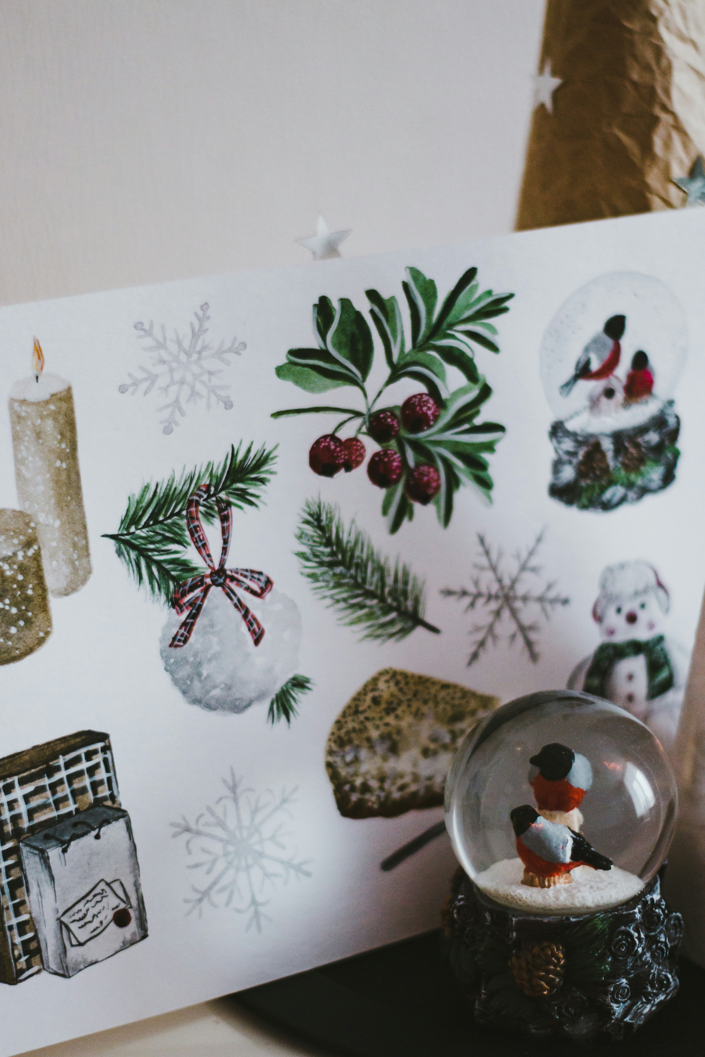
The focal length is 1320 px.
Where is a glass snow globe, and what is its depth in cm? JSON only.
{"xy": [562, 868], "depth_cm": 32.8}
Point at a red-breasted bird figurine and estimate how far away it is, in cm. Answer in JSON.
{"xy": [551, 849], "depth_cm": 32.3}
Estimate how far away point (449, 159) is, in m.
0.41
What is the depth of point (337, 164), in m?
0.39
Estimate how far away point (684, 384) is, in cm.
38.2
